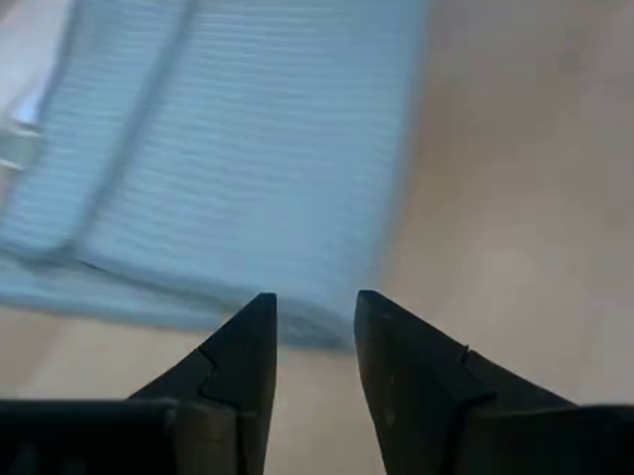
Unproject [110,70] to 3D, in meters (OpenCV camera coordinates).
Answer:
(-0.128, -0.104, 0.270)

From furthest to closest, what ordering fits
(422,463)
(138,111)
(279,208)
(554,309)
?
(138,111), (279,208), (554,309), (422,463)

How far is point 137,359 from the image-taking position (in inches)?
7.58

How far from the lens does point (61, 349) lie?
0.197m

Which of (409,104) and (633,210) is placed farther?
(409,104)

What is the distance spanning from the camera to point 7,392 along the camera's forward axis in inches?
7.52

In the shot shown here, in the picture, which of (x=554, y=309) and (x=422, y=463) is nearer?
(x=422, y=463)

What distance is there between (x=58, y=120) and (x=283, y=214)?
6.18 inches

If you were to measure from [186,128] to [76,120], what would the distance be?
72 mm

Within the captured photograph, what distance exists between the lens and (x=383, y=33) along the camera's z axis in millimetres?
258

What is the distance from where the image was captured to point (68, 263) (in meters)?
0.216

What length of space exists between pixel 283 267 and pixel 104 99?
0.158 meters

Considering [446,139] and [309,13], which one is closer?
[446,139]

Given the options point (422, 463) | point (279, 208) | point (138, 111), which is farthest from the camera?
point (138, 111)

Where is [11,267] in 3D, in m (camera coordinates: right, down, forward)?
(-0.157, 0.016, 0.218)

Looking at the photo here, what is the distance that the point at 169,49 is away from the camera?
27.2 cm

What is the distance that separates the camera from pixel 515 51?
0.242 m

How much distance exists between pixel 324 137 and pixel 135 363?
140 mm

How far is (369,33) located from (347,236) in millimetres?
126

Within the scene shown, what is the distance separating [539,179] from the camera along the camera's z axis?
0.689ft

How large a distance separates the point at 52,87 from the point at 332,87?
177mm

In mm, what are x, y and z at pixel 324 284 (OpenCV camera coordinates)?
(2, 20, 198)

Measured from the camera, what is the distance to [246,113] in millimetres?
244
